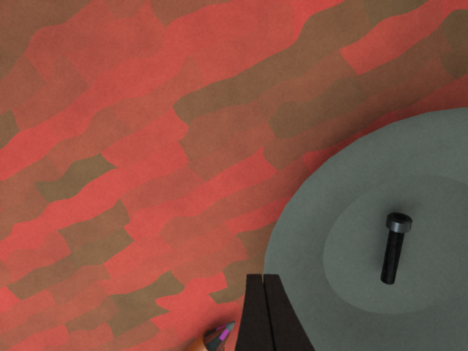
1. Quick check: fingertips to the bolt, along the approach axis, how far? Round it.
0.05 m from the fingertips.
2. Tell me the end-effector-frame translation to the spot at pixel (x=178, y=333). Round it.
0.05 m left, 0.10 m down and 0.07 m forward in the gripper frame.
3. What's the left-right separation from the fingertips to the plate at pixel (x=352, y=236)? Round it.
That's 0.06 m right.
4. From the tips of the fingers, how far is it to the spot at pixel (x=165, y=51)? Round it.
Close to 0.11 m.
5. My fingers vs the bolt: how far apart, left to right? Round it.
Just about 0.08 m right.
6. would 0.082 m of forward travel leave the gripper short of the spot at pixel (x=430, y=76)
No
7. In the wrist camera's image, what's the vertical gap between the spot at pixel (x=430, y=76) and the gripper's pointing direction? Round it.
0.07 m up in the tool frame.
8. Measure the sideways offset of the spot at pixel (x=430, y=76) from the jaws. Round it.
Approximately 0.09 m right.
